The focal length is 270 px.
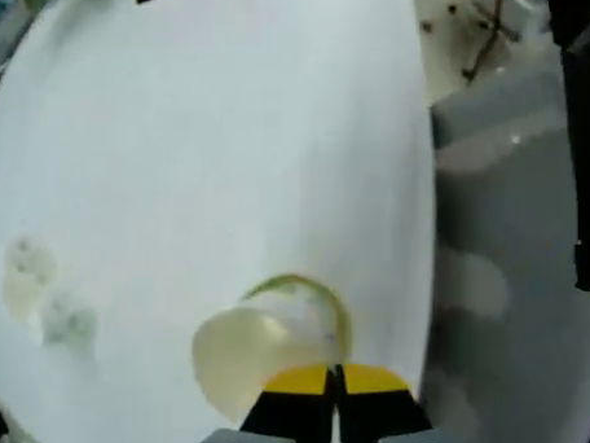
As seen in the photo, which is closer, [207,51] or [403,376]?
[403,376]

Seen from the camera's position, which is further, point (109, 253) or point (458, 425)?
point (109, 253)

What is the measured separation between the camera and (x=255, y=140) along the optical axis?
0.26 m

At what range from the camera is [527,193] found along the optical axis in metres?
0.19

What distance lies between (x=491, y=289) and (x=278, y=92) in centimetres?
29.1

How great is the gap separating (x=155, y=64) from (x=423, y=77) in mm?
325

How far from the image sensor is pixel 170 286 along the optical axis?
249 mm

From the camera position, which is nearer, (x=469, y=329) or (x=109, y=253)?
(x=469, y=329)

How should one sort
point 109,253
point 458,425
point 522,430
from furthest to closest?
point 109,253 → point 458,425 → point 522,430

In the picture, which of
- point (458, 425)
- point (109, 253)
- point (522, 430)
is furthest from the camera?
point (109, 253)

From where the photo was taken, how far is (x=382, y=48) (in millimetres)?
258

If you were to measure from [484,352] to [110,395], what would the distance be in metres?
0.44

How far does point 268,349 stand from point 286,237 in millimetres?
151

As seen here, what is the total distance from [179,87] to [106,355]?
32.6cm

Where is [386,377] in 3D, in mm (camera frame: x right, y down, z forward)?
(32, 56, 83)

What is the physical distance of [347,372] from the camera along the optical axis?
0.302 feet

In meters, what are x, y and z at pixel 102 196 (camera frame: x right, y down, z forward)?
(-0.229, -0.035, 0.268)

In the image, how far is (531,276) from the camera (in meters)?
0.18

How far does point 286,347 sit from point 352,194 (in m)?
0.17

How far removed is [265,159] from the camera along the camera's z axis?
0.25 m

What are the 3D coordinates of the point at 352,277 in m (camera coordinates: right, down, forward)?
(0.050, 0.049, 0.235)

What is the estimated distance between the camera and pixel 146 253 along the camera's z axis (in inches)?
10.03

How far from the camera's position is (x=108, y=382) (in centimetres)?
24.5
